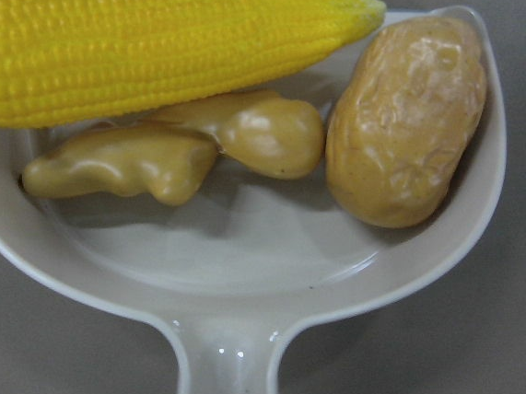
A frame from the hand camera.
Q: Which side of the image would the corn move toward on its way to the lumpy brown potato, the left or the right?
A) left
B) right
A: B) right
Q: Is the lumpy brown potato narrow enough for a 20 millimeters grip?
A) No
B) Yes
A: A) No
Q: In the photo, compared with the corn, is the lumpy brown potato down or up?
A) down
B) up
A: A) down
